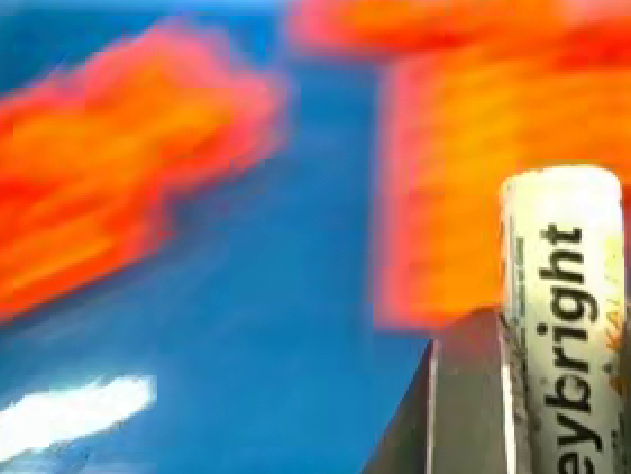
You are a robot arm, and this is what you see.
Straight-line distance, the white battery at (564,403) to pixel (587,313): 10 millimeters.
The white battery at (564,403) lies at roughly 85 millimeters from the camera.
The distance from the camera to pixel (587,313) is 88 millimeters.
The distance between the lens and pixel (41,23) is 199 millimeters.
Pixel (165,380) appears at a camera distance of 165 millimeters.
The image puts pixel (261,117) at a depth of 190 millimeters.
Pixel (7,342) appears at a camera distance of 167 millimeters.
